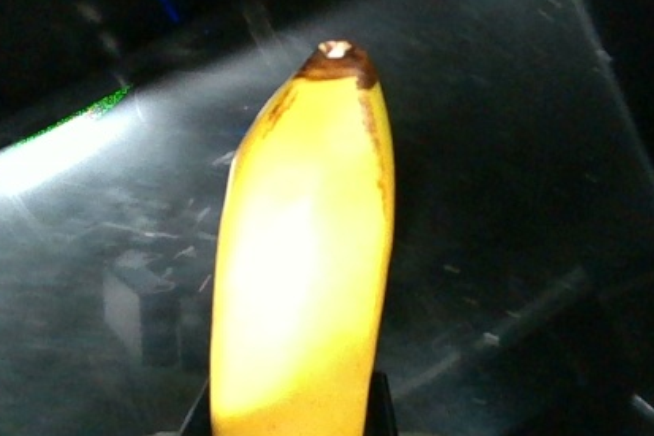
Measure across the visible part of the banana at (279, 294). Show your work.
Actual span ~ 3.3 cm
Edges: (215, 289), (382, 304)
Span in the image = sqrt((382 - 215)**2 + (304 - 289)**2) = 168 px
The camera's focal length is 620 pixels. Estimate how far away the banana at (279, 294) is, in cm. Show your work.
Depth = focal length * actual span / span in the image = 620 * 3.3 / 168 = 12.2 cm
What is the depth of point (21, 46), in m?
0.141
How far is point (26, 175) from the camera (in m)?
0.158
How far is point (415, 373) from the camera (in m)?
0.176
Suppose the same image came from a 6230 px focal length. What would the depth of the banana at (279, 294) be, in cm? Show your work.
Depth = focal length * actual span / span in the image = 6230 * 3.3 / 168 = 122.4 cm
